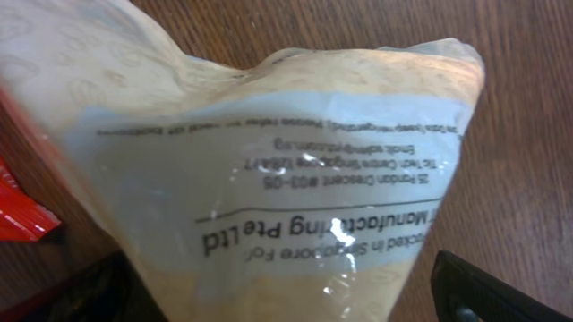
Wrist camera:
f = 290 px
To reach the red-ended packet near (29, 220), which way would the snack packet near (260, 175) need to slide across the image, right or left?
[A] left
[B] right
A
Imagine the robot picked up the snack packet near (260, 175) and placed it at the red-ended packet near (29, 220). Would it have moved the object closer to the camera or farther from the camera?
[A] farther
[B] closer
A
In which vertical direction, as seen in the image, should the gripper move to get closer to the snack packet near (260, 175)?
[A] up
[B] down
A
